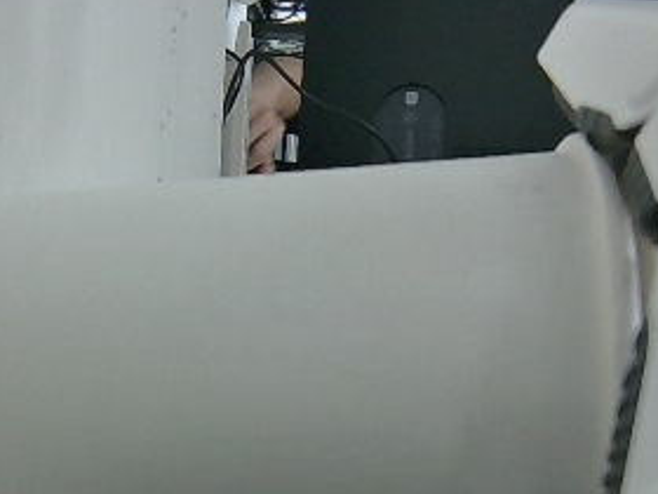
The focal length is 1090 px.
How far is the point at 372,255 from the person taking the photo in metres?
0.124

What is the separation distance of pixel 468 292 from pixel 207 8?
0.352 metres

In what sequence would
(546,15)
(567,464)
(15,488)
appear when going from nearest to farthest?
(567,464) → (15,488) → (546,15)

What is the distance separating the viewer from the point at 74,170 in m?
0.271

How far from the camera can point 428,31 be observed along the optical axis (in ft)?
2.280

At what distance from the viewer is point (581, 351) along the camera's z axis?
0.115m

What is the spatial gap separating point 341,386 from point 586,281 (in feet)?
0.093

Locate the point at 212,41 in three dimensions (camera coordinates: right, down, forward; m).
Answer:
(-0.049, -0.085, 0.466)

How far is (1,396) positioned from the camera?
0.135m

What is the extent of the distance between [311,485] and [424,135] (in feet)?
1.882

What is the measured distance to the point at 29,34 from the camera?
0.234m

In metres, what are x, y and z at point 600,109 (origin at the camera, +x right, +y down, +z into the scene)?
(0.028, -0.014, 0.118)

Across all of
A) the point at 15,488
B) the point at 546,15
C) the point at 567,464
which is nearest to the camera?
the point at 567,464

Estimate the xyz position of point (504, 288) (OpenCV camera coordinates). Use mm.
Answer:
(19, 5, 119)

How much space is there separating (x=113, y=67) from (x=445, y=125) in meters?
0.399

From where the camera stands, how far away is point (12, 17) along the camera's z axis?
224 millimetres

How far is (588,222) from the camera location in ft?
0.390

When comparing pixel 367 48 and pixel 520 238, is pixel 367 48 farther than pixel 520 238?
Yes

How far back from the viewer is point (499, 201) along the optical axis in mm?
125

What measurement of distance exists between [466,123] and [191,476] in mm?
574

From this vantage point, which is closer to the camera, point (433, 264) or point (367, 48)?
point (433, 264)

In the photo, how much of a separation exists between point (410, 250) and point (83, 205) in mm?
48
